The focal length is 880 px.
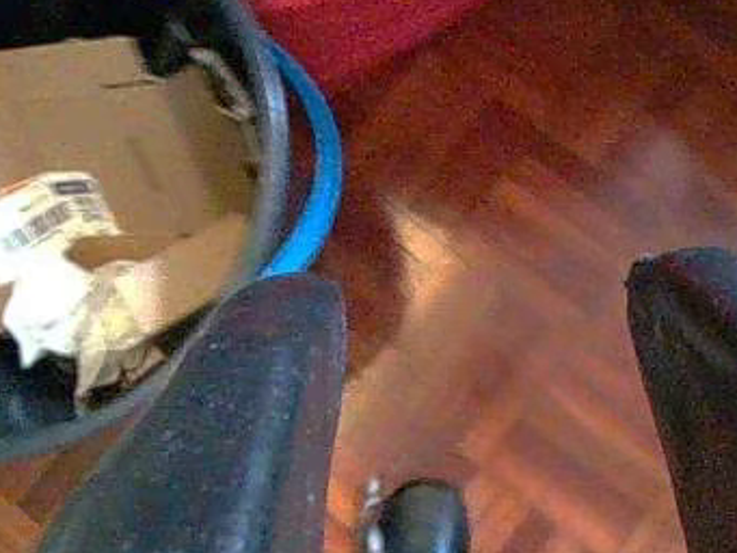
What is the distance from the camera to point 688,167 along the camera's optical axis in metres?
0.653

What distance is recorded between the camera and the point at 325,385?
0.084m

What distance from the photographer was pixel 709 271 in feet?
0.273

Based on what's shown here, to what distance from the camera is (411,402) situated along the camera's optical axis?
26.54 inches

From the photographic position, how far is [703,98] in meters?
0.653

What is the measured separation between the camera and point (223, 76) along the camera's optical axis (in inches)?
18.22

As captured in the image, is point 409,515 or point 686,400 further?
point 409,515

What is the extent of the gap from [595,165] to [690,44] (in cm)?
12.5

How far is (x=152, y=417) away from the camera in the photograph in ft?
0.227

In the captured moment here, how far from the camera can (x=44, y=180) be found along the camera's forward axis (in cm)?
53.5

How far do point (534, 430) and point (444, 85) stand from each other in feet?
0.924

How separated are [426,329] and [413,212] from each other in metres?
0.093

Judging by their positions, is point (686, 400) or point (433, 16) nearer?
point (686, 400)

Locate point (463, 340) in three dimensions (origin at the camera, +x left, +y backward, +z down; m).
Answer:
(-0.074, -0.672, 0.049)

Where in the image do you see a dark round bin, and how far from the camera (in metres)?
(275,139), 0.411 metres

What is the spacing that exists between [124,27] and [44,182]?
0.114m

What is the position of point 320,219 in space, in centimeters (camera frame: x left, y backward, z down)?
(2.4, -44.8, -3.0)

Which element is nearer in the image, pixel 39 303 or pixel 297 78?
pixel 297 78
